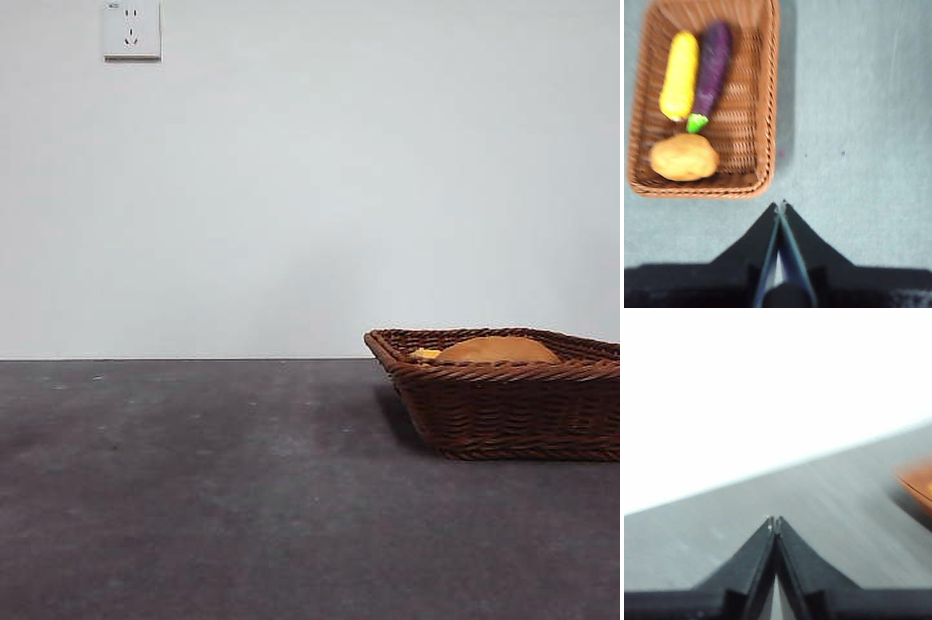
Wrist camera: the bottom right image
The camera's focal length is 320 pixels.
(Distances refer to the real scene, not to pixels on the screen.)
What distance separates pixel 737,482 from pixel 682,528? Round it.
Roughly 0.17 metres.
From where the camera stands, is pixel 789,456 or pixel 693,535 closer?
The closer one is pixel 693,535.
Check which of pixel 737,482 and pixel 922,571 is farther from the camera.
My answer is pixel 737,482.
Is pixel 682,528 at less than 0.9 metres from the camera?
yes
What is the depth value of pixel 668,395? Round it.
It's roughly 0.64 metres from the lens.
How far off is pixel 885,445 from whoever took this picture? Round it.
Depth: 0.79 metres.
